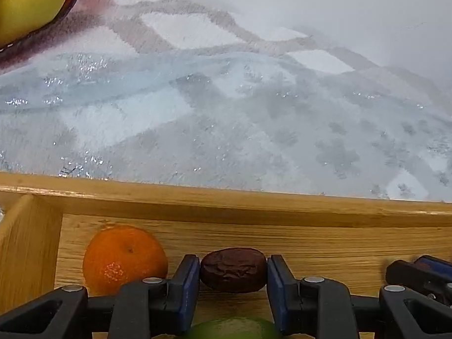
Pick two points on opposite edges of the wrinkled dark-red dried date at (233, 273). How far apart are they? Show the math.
Actual size ≈ 2.0 cm
Opposite edges: (233, 247), (233, 293)
Size in pixels = 293 - 247 = 46 px
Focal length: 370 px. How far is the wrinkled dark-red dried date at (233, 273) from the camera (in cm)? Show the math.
Depth = focal length × actual size / size in pixels = 370 × 2.0 / 46 = 16.1 cm
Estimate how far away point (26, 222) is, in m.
0.151
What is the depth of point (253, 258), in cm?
15.3
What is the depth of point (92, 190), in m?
0.172
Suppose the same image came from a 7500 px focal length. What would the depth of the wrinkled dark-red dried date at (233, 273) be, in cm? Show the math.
Depth = focal length × actual size / size in pixels = 7500 × 2.0 / 46 = 326.1 cm
